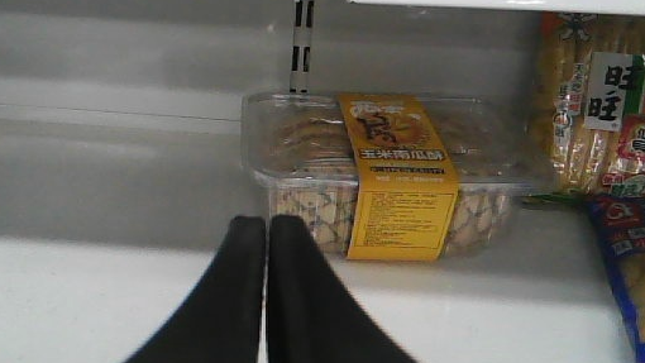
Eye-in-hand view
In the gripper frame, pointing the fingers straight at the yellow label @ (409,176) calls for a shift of 10.6 cm right and 14.2 cm down.
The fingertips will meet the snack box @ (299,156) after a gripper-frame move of 2.8 cm right, 14.3 cm down and 33.9 cm forward.
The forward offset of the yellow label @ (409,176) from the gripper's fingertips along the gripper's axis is 30.2 cm.
